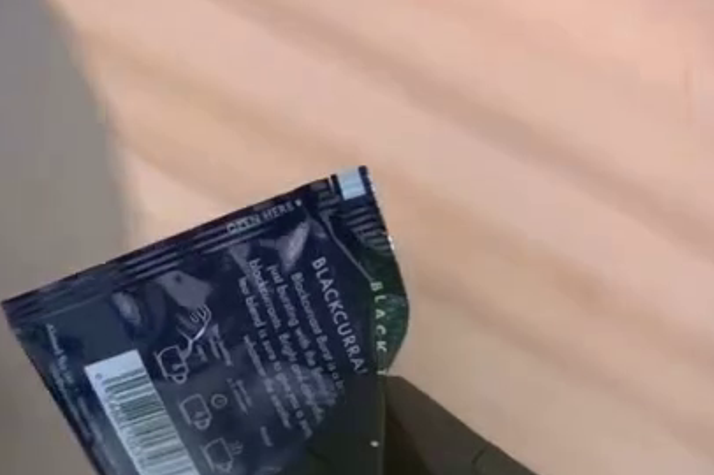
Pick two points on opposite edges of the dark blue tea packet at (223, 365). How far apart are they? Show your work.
Actual size ≈ 7.2 cm
Edge pixels: (71, 425), (405, 295)
Apparent size = √((405 - 71)² + (425 - 295)²) = 358 px
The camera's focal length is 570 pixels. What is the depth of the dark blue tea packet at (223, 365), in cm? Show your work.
Distance = focal length · actual size / apparent size = 570 · 7.2 / 358 = 11.5 cm
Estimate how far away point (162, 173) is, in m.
0.181
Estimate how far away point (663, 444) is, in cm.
16.5
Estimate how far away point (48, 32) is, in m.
0.185
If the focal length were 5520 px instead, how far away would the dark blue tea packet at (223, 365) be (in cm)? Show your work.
Distance = focal length · actual size / apparent size = 5520 · 7.2 / 358 = 111.0 cm
